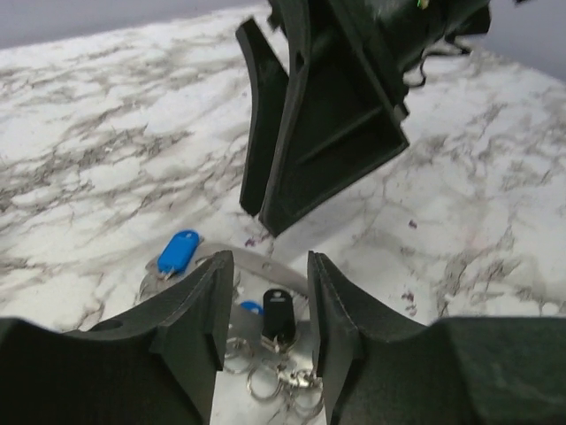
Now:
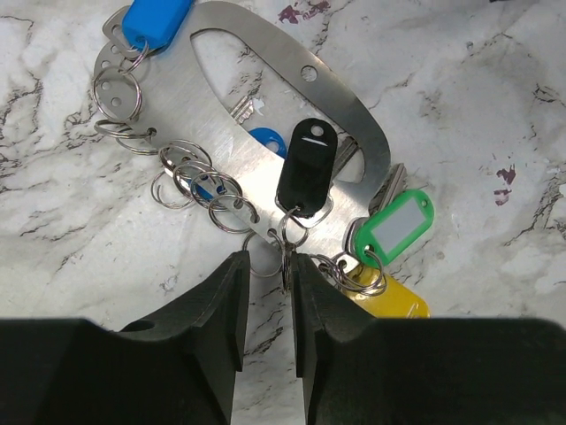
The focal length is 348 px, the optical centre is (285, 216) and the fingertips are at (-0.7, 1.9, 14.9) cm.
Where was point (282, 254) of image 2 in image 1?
[277, 374]
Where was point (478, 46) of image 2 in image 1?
[359, 236]
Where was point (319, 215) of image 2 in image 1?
[294, 342]
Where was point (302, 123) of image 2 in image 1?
[267, 292]
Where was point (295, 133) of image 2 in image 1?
[265, 299]
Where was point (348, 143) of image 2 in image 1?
[301, 298]
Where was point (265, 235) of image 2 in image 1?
[261, 364]
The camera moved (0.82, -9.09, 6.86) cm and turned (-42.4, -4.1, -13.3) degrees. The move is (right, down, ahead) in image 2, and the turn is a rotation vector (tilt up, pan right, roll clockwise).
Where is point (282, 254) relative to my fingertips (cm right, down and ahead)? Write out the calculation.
Match in image 1: (277, 374)
Lens distortion: small
With the camera's turn undone = (277, 374) rotated by (42.4, 4.1, 13.3) degrees = (298, 102)
Disparity in y = 102 - 254 = -152 px
Pixels from centre = 102 - 216 = -114 px
Depth = (focal length · move down - pixels from centre · move ahead) / disparity = (348 · (-9.09) - (-114) · 6.86) / (-152) = (-3163.32 - (-782.04)) / (-152) = -2381.28 / (-152) = 15.7 cm
Right of the camera = (x - centre x) · depth / focal length = (282 - 285) · 15.7 / 348 = -0.1 cm
Down from the camera = (y - centre y) · depth / focal length = (254 - 216) · 15.7 / 348 = 1.7 cm
Offset = (right, down, depth) - fingertips = (-0.1, 1.7, 15.7) - (-0.7, 1.9, 14.9) = (0.6, -0.2, 0.8) cm
Between the fingers? maybe
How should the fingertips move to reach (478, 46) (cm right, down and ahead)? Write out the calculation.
Match in image 1: (359, 236)
Lens distortion: small
With the camera's turn undone = (359, 236) rotated by (42.4, 4.1, 13.3) degrees = (438, -38)
Disparity in y = -38 - 46 = -84 px
Pixels from centre = -38 - 216 = -254 px
Depth = (focal length · move down - pixels from centre · move ahead) / disparity = (348 · (-9.09) - (-254) · 6.86) / (-84) = (-3163.32 - (-1742.44)) / (-84) = -1420.88 / (-84) = 16.9 cm
Right of the camera ≈ 9.5 cm
Down from the camera ≈ -8.4 cm
Offset = (right, down, depth) - fingertips = (9.5, -8.4, 16.9) - (-0.7, 1.9, 14.9) = (10.2, -10.3, 2.0) cm
Between the fingers? no
